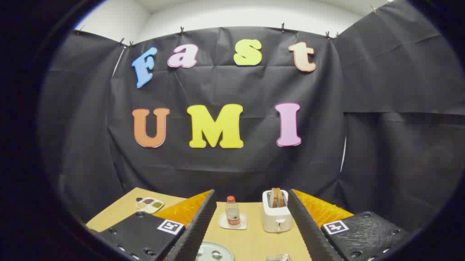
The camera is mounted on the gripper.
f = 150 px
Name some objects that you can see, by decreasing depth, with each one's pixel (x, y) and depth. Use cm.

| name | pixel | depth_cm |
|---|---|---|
| orange letter | [300, 51] | 94.3 |
| pink letter | [288, 111] | 91.9 |
| yellow letter | [247, 53] | 91.4 |
| yellow letter | [226, 124] | 90.3 |
| pink letter | [186, 57] | 86.4 |
| orange letter | [140, 115] | 82.5 |
| blue letter | [145, 62] | 81.9 |
| white paint palette | [149, 205] | 56.0 |
| bottle with red cap | [232, 210] | 50.3 |
| white toaster | [278, 219] | 45.6 |

